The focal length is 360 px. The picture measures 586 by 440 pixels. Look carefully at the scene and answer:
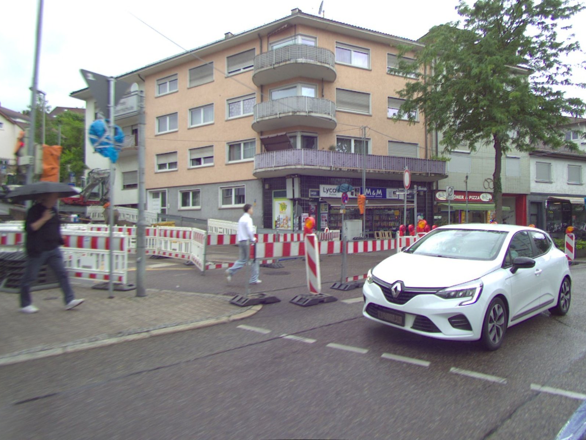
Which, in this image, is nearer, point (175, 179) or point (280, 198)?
point (280, 198)

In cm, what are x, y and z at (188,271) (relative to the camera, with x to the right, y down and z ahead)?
(-272, 130, 961)

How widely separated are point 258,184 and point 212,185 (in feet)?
12.5

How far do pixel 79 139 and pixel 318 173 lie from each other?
25.8 metres

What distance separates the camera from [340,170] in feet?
66.6

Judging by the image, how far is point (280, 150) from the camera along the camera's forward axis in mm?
19829

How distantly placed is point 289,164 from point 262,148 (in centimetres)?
345

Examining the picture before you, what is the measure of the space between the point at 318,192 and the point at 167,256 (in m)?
10.5

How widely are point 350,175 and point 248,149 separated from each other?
262 inches

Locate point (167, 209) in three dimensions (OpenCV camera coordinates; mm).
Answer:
(-9233, -737, 27066)

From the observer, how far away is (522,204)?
27592 mm

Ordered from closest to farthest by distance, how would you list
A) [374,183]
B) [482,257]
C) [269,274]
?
1. [482,257]
2. [269,274]
3. [374,183]

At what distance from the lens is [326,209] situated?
70.8ft

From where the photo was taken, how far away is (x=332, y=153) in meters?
19.9

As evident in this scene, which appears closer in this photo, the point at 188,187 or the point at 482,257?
the point at 482,257

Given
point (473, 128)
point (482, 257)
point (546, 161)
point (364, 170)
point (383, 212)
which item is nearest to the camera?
point (482, 257)

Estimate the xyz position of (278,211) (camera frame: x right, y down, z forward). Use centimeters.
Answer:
(-86, -49, 2159)

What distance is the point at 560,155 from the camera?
28587 millimetres

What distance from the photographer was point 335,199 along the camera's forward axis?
20785 mm

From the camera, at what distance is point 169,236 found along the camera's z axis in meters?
12.2

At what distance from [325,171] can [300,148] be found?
208cm

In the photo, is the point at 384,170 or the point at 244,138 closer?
the point at 384,170

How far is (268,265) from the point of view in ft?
36.3
